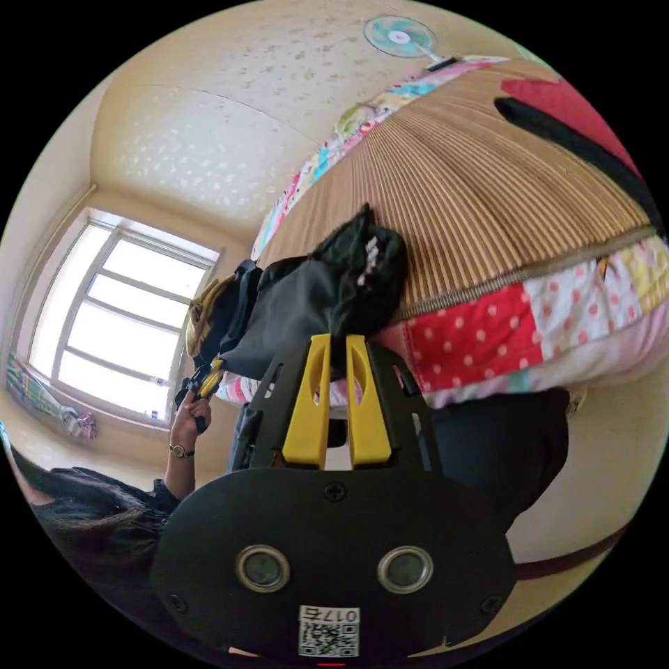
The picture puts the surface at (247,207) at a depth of five feet.
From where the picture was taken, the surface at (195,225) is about five feet away.
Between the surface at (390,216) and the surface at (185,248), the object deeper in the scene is the surface at (185,248).
